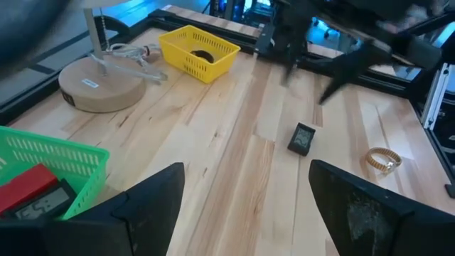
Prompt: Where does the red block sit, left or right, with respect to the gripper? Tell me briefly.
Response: The answer is left.

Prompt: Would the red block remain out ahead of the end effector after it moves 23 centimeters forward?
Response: no

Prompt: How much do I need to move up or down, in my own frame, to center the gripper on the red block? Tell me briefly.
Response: Around 9.6 centimeters down, I think.

